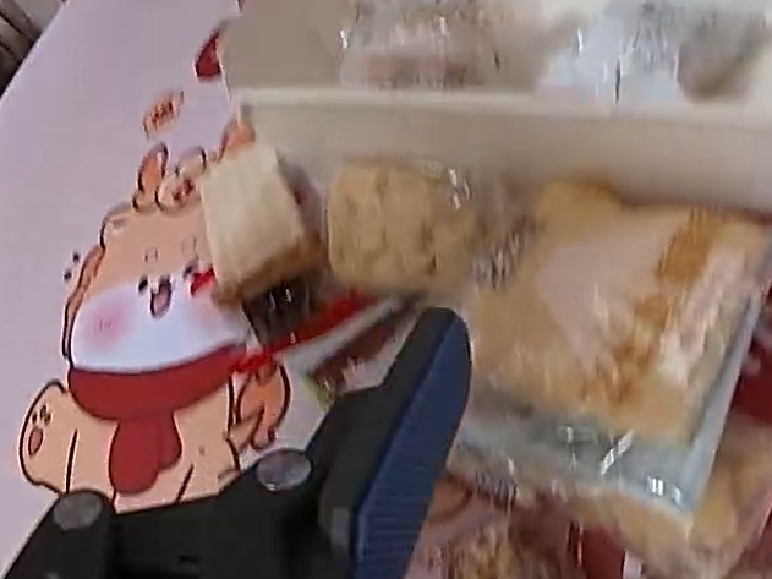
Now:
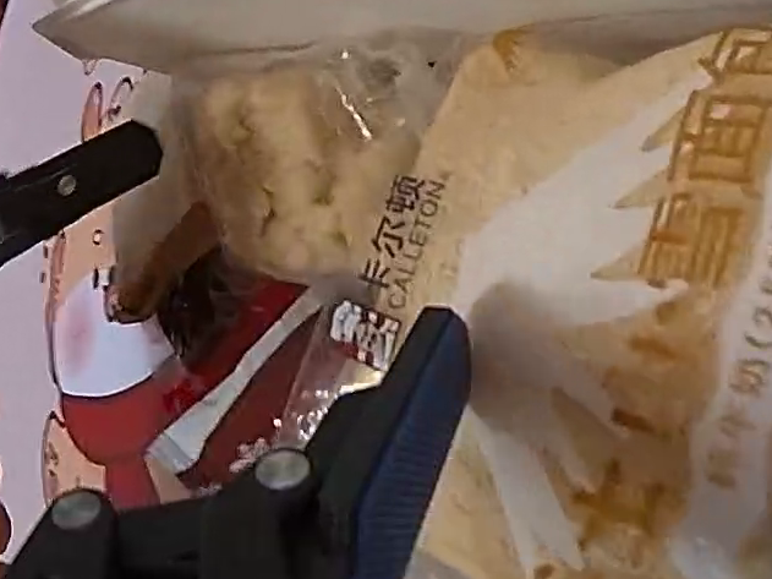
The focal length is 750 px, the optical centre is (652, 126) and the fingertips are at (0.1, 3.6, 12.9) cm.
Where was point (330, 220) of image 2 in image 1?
[426, 262]
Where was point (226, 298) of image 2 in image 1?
[314, 300]
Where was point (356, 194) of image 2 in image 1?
[447, 250]
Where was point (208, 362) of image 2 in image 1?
[285, 343]
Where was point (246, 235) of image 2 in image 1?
[354, 261]
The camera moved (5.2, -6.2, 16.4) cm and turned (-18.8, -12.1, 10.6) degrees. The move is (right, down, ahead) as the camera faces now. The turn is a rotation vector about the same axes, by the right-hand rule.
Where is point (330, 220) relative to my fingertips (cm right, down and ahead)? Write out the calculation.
In image 1: (426, 262)
Lens distortion: significant, but it mostly cancels in the depth
With the camera's turn undone = (426, 262) rotated by (18.8, 12.1, -10.6) degrees = (598, 37)
Parallax in x = 598 − 330 = 268 px
Pixels from centre = 598 − 652 = -54 px
Depth = (focal length × move right − pixels from centre × move ahead) / parallax = (750 × 5.2 − (-54) × 16.4) / 268 = (3900 − (-885.6)) / 268 = 4785.6 / 268 = 17.9 cm
Right of the camera ≈ -8.3 cm
Down from the camera ≈ 2.4 cm
From the fingertips = (right, down, depth) − fingertips = (-8.3, 2.4, 17.9) − (0.1, 3.6, 12.9) = (-8.4, -1.2, 5.0) cm
Between the fingers? no
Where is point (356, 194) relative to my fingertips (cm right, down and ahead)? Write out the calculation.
In image 1: (447, 250)
Lens distortion: significant, but it mostly cancels in the depth
With the camera's turn undone = (447, 250) rotated by (18.8, 12.1, -10.6) degrees = (614, 22)
Parallax in x = 614 − 356 = 258 px
Pixels from centre = 614 − 652 = -38 px
Depth = (focal length × move right − pixels from centre × move ahead) / parallax = (750 × 5.2 − (-38) × 16.4) / 258 = (3900 − (-623.2)) / 258 = 4523.2 / 258 = 17.5 cm
Right of the camera ≈ -7.3 cm
Down from the camera ≈ 1.7 cm
From the fingertips = (right, down, depth) − fingertips = (-7.3, 1.7, 17.5) − (0.1, 3.6, 12.9) = (-7.4, -1.9, 4.6) cm
Between the fingers? no
